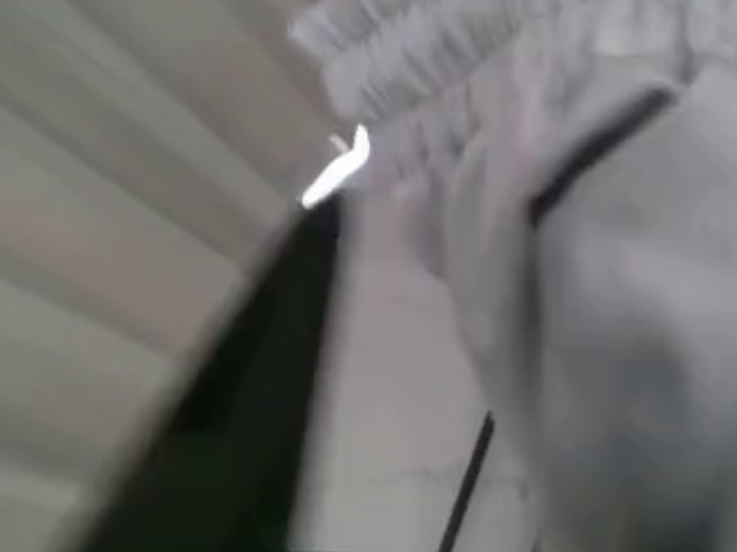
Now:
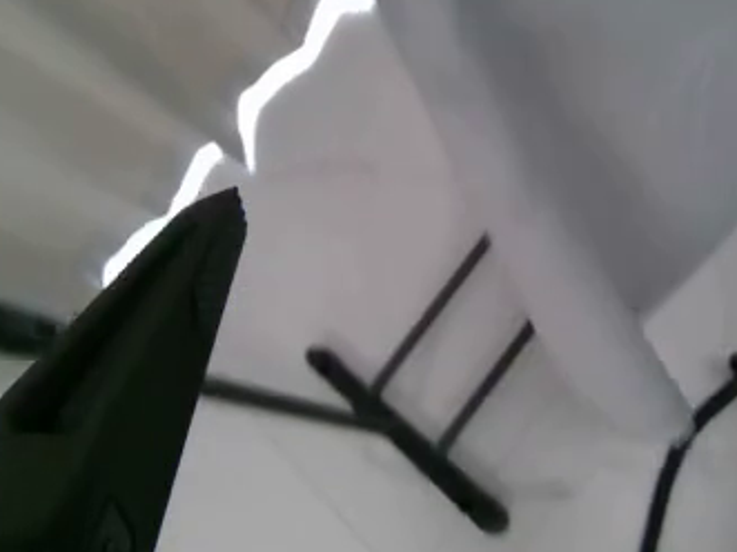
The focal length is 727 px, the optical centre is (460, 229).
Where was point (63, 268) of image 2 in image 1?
out of view
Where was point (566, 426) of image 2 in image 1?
out of view
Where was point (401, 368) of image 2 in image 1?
out of view
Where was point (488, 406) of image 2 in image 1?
out of view
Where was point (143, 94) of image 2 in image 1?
[74, 481]
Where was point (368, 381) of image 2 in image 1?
out of view
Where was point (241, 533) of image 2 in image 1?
out of view
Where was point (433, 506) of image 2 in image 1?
out of view
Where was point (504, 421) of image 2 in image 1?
out of view
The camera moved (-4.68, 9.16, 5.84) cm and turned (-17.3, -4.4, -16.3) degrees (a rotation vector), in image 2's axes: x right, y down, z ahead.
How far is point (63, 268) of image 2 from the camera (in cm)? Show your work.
In image 1: out of view, so can't triangulate
Depth ≈ 128.1 cm
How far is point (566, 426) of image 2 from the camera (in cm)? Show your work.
In image 1: out of view, so can't triangulate
Depth ≈ 100.6 cm
